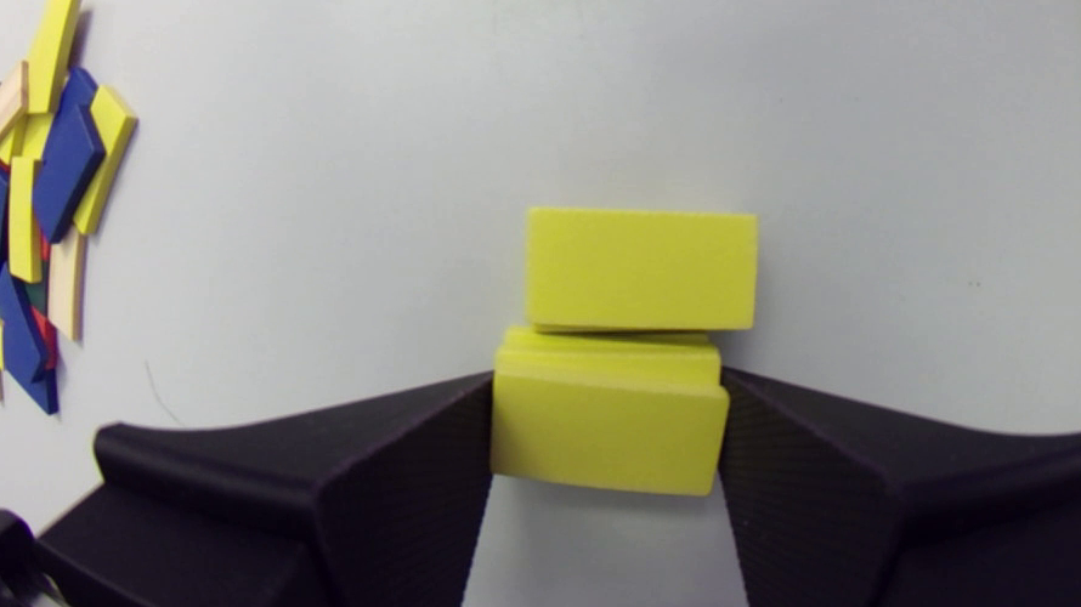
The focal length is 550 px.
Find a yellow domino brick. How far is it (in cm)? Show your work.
Pixel: (629, 268)
Endpoints: (526, 267), (754, 274)
Apparent size = sqrt((754 - 526)^2 + (274 - 267)^2) = 228 px
Physical size: about 4.4 cm
Distance = focal length * physical size / apparent size = 550 * 4.4 / 228 = 10.6 cm
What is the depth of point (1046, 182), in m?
0.111
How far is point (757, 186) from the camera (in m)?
0.113
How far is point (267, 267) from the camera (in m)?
0.116
